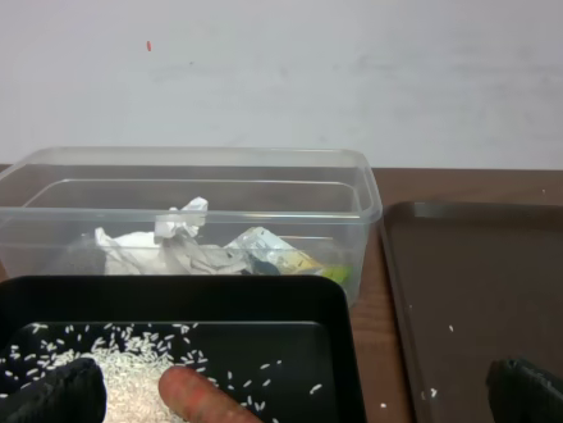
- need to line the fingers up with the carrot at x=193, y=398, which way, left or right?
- Left.
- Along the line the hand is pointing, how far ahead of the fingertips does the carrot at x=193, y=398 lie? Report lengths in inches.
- 4.2 inches.
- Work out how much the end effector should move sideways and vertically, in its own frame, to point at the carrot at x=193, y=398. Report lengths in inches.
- Left: 2.4 inches, down: 5.0 inches.
